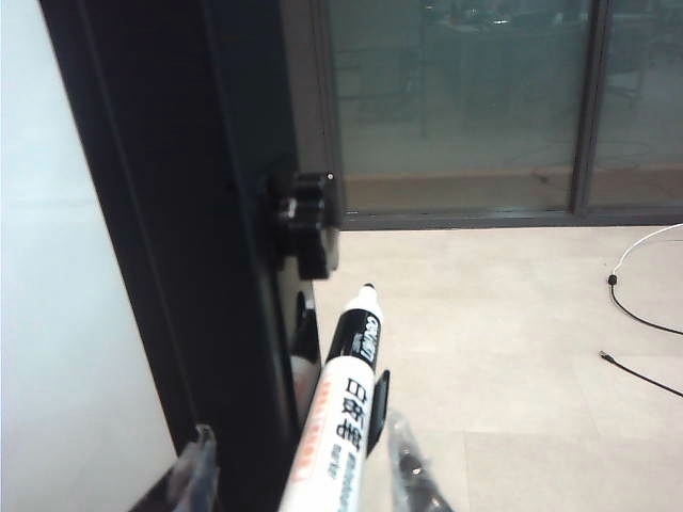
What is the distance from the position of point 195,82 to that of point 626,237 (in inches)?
92.88

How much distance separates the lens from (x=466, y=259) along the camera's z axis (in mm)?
1978

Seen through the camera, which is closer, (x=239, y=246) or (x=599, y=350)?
(x=239, y=246)

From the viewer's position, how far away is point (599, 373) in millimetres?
1341

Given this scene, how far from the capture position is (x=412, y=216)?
2258mm

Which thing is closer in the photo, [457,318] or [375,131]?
[457,318]

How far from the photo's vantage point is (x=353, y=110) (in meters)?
2.093

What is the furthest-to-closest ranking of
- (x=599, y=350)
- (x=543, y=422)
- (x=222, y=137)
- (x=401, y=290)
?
(x=401, y=290) > (x=599, y=350) > (x=543, y=422) > (x=222, y=137)

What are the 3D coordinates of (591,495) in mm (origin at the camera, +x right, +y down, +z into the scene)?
(507, 501, 1011)

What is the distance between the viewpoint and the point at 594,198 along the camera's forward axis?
2159 millimetres

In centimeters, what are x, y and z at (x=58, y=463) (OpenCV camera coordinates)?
(-28.8, 20.8, 48.3)

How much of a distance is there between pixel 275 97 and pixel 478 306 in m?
1.665

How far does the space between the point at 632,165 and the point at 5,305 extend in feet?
7.494

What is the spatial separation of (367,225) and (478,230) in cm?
50.9

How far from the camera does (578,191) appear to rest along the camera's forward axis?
6.973 ft

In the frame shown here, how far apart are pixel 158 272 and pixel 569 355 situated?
152.4 cm

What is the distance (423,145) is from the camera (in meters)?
2.129

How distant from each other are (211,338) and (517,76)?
2.135 m

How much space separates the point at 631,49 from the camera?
6.168 feet

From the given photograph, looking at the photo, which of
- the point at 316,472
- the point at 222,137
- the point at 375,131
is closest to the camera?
the point at 222,137

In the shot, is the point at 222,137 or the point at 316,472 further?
the point at 316,472

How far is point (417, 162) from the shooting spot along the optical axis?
2.167 metres

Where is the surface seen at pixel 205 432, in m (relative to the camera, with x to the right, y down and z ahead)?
(-0.030, 0.038, 0.103)
